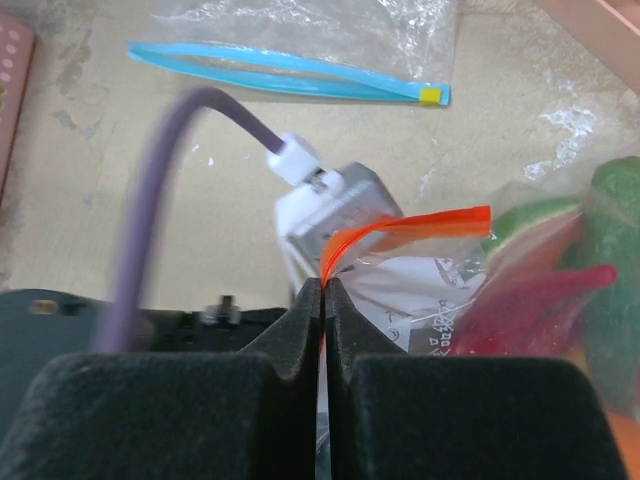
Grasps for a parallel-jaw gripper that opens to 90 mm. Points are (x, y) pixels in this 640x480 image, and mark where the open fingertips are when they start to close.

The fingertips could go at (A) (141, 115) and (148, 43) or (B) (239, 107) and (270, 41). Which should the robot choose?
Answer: B

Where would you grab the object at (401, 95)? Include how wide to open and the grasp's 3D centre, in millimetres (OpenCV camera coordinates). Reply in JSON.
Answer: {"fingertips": [[275, 104], [286, 51]], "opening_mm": 45, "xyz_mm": [-37, -136, 318]}

